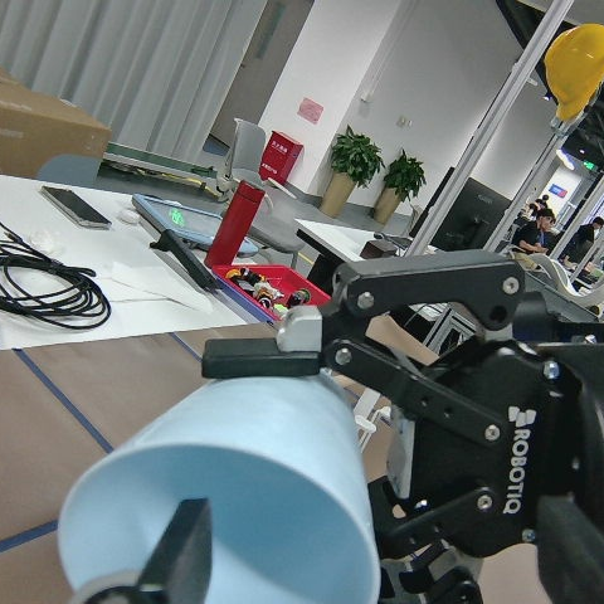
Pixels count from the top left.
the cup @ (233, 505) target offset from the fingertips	0.038 m left, 0.008 m up, 0.012 m back.
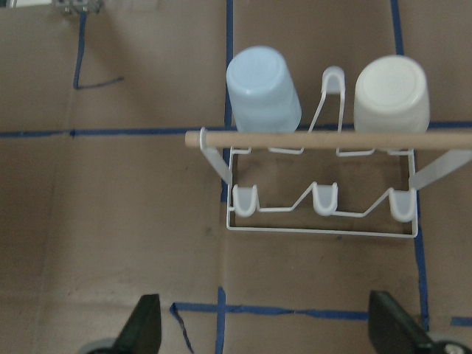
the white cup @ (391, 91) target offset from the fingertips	0.124 m right, 0.117 m up, 0.158 m forward.
